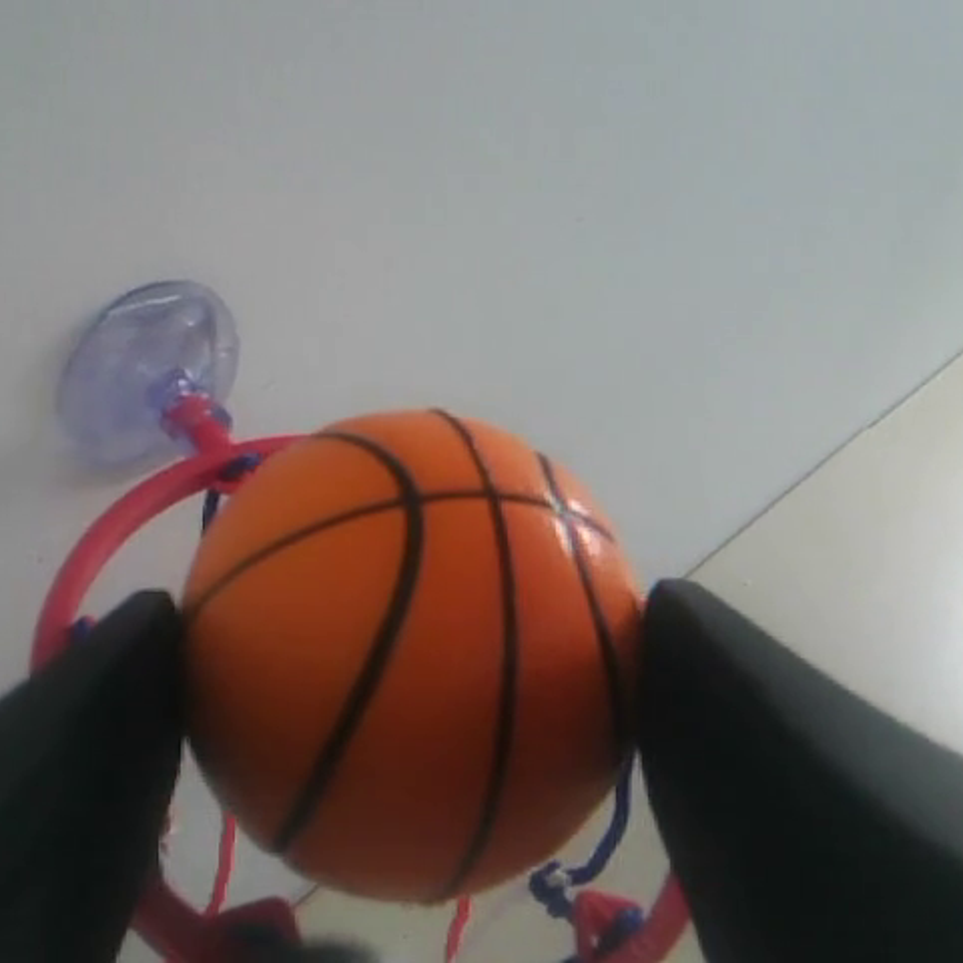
Can the hand, opened 100 mm, get around the orange ball near (412, 653)?
1. No
2. Yes
Answer: 2. Yes
If I'm looking through this camera, how far away is the orange ball near (412, 653)?
1. 101 mm
2. 56 mm
Answer: 1. 101 mm
